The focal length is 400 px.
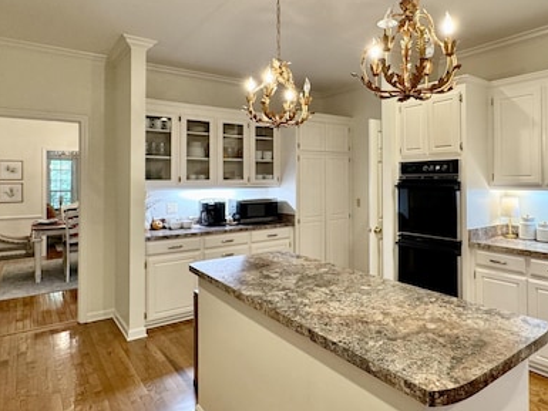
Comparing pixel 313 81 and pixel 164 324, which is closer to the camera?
pixel 164 324

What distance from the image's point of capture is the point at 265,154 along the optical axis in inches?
199

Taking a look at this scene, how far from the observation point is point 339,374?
4.50 ft

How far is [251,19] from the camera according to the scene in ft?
10.2

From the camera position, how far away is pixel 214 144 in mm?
4645

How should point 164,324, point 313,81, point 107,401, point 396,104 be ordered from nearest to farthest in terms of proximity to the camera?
point 107,401 → point 396,104 → point 164,324 → point 313,81

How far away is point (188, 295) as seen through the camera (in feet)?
14.2

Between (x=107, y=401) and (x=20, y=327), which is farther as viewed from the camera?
(x=20, y=327)

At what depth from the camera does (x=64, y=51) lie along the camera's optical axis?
13.4 feet

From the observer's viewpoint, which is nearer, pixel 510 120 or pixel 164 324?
pixel 510 120

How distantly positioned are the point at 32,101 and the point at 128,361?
8.31 feet

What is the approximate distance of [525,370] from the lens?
1.35 metres

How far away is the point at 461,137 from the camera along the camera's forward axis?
9.79 ft

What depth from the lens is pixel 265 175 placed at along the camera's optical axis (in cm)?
506

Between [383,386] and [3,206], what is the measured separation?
837 centimetres

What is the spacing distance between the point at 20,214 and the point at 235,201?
496 centimetres

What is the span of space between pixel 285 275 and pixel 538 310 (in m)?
1.91

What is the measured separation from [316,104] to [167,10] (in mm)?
3066

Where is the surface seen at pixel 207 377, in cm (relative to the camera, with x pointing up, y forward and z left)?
(-98, 247, 36)

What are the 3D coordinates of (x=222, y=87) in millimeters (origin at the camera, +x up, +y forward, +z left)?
(1493, 5010, 606)

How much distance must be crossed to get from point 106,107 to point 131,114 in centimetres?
84

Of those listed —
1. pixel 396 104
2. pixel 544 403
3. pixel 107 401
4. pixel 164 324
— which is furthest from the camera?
pixel 164 324

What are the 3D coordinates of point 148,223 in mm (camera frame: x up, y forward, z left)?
(-175, 4605, 1308)
